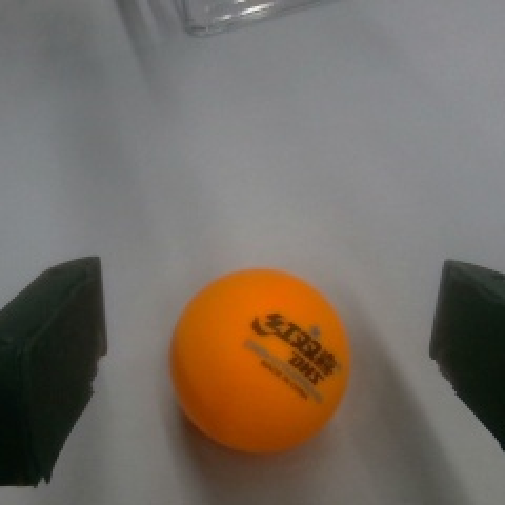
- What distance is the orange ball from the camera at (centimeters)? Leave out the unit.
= 8.2
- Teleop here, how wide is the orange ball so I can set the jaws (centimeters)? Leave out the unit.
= 3.6
